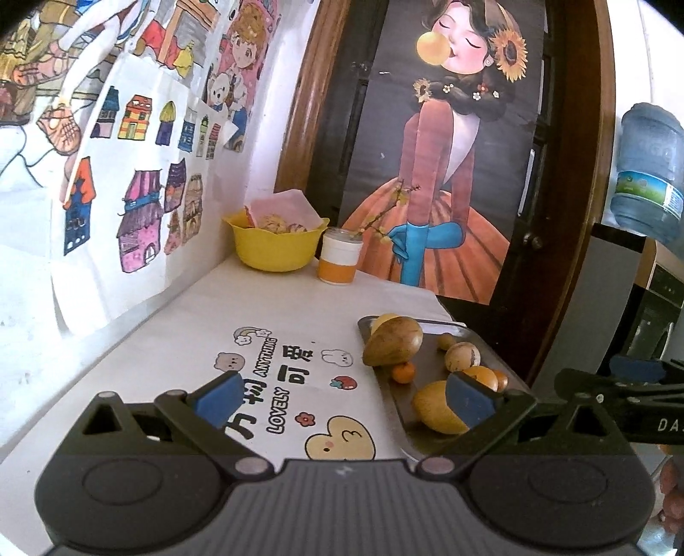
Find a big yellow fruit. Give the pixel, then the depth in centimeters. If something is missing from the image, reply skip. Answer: column 432, row 406, 26.9 cm
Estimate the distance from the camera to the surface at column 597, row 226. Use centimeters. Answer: 69.4
